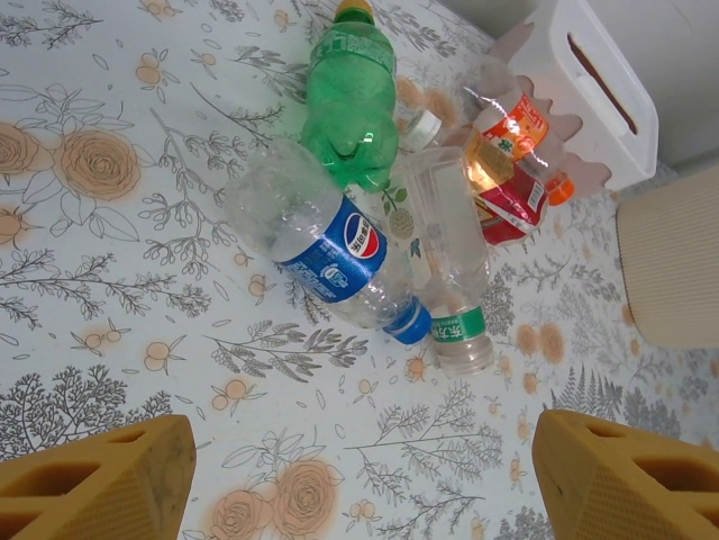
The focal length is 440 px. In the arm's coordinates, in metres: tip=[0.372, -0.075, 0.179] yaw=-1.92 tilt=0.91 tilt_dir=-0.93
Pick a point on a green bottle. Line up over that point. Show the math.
Green bottle: at (352, 108)
Where the gripper would land: (176, 412)
Error right in the image ~ 0.070 m
Error up in the image ~ 0.173 m
Image right, in the arm's axes = (cos(yaw), sin(yaw)) = (cos(-1.92), sin(-1.92)) = (-0.342, -0.940)
Image up, in the arm's axes = (-sin(yaw), cos(yaw)) = (0.940, -0.342)
Move = error right * image right + error up * image up = 0.070 * (-0.342, -0.940) + 0.173 * (0.940, -0.342) = (0.139, -0.125) m
Target = tip + move = (0.372, -0.075) + (0.139, -0.125) = (0.511, -0.200) m
Length of the move = sqrt(0.139**2 + (-0.125)**2) = 0.187 m
Lined up already (within 0.02 m)? 0.187 >= 0.02, so no
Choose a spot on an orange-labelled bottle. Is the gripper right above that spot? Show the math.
Orange-labelled bottle: at (521, 123)
Where the gripper would land: (176, 412)
Error right in the image ~ 0.252 m
Error up in the image ~ 0.234 m
Image right, in the arm's axes = (cos(yaw), sin(yaw)) = (cos(-1.92), sin(-1.92)) = (-0.342, -0.940)
Image up, in the arm's axes = (-sin(yaw), cos(yaw)) = (0.940, -0.342)
Move = error right * image right + error up * image up = 0.252 * (-0.342, -0.940) + 0.234 * (0.940, -0.342) = (0.134, -0.317) m
Target = tip + move = (0.372, -0.075) + (0.134, -0.317) = (0.506, -0.392) m
Length of the move = sqrt(0.134**2 + (-0.317)**2) = 0.344 m
Lined up (within 0.02 m)? 0.344 >= 0.02, so no
